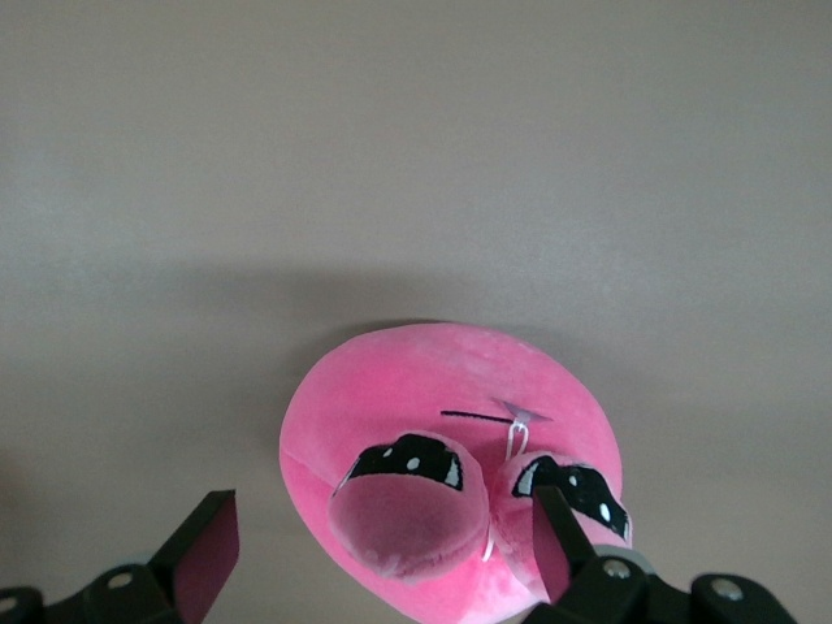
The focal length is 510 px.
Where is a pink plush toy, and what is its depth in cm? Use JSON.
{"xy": [423, 432], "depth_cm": 22.1}
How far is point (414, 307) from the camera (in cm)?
34.1
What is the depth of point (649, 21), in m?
0.322
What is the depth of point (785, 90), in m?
0.322
